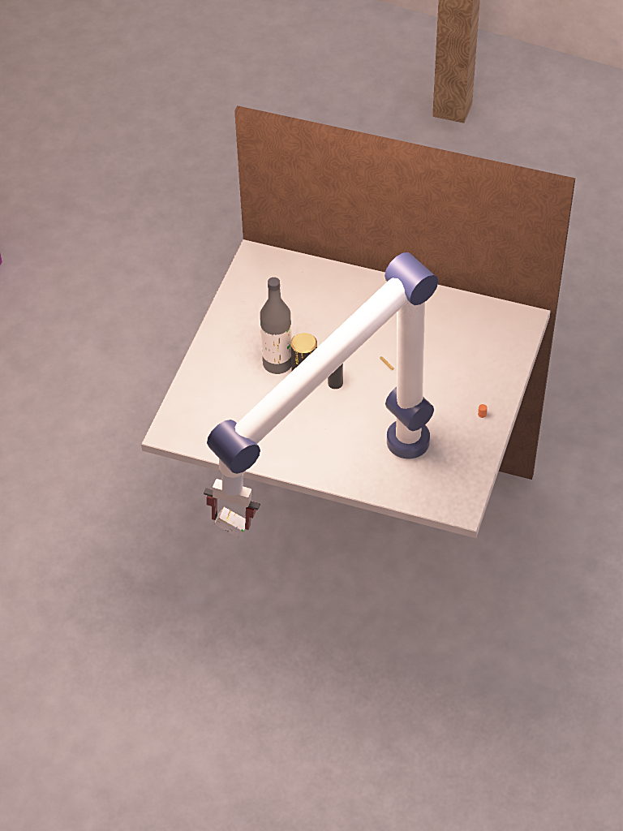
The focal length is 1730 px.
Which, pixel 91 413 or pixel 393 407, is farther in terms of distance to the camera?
pixel 91 413

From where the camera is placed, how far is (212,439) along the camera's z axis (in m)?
3.705

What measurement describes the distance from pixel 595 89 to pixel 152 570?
8.217 feet

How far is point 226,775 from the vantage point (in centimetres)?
452.4

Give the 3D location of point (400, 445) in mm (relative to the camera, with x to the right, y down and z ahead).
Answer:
(215, 72, 4178)

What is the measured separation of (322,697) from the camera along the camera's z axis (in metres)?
4.663

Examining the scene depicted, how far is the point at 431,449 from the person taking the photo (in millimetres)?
4211

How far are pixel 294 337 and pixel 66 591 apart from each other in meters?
1.126

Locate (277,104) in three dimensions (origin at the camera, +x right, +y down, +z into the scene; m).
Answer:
(-0.120, -1.107, 6.152)

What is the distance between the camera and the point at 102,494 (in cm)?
509.6

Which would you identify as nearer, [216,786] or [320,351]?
[320,351]

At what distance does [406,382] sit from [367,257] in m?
0.699

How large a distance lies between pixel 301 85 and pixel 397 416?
243.3cm

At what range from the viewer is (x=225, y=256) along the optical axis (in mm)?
5692

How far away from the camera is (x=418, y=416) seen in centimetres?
408.4

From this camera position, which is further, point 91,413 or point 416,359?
point 91,413

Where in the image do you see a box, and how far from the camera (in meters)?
[230,522], 3.912 meters

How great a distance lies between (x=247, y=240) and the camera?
15.298 feet
